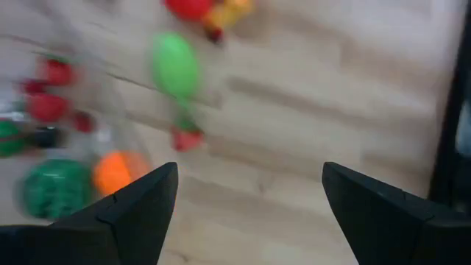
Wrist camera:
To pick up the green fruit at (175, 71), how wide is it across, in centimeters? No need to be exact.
5 centimeters, roughly.
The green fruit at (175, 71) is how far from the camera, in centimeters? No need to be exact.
That's 25 centimeters.
